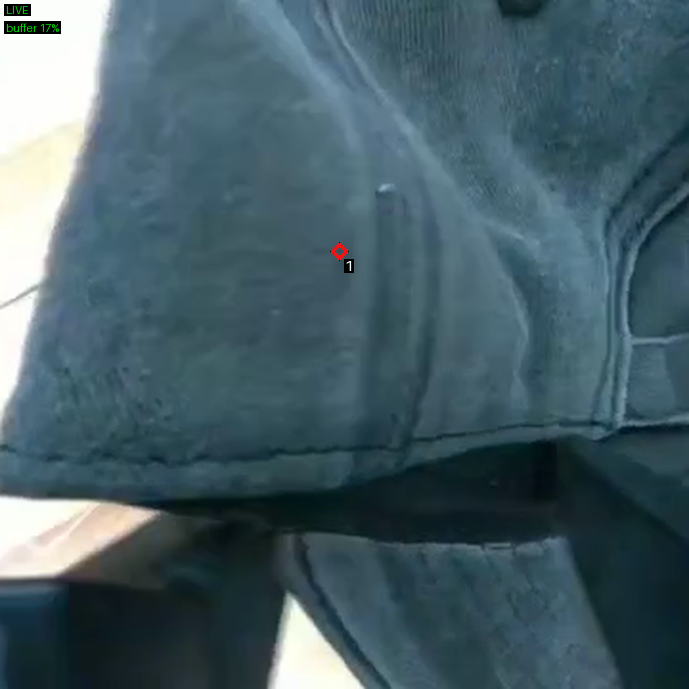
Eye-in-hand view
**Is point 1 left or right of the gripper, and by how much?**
0.016 m left

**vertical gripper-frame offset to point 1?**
0.039 m up

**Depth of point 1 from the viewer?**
0.085 m

